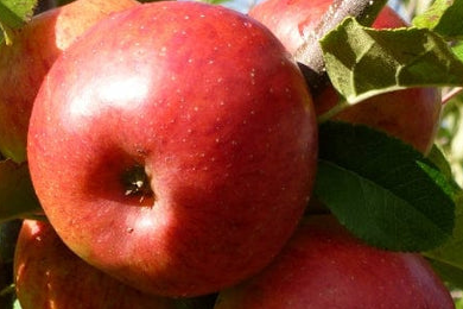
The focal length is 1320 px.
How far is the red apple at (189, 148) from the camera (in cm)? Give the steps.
Endpoints: (171, 1), (171, 296)
Physical span: about 7.3 cm
Span in pixels = 296 - 1 = 295 px
Distance from the camera = focal length * physical span / span in pixels = 1320 * 7.3 / 295 = 32.7 cm
